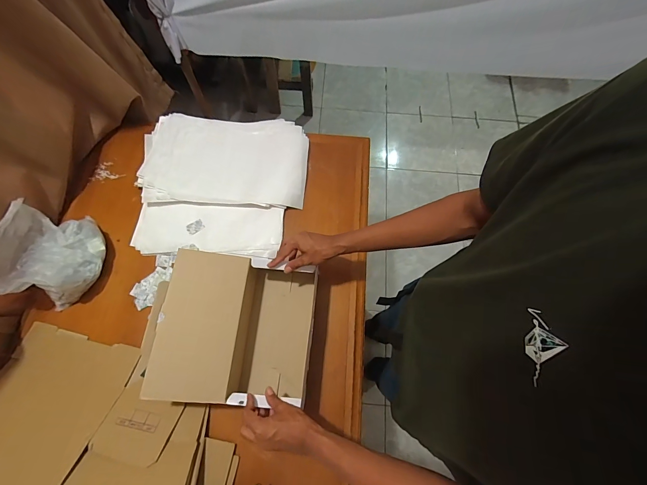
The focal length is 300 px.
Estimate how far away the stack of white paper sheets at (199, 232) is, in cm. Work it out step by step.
Opposite edges: (135, 228), (282, 232)
Real size ≈ 37.0 cm
Size in the image = √((282 - 135)² + (232 - 228)²) = 147 px
Distance = focal length · real size / size in the image = 300 · 37.0 / 147 = 75.5 cm
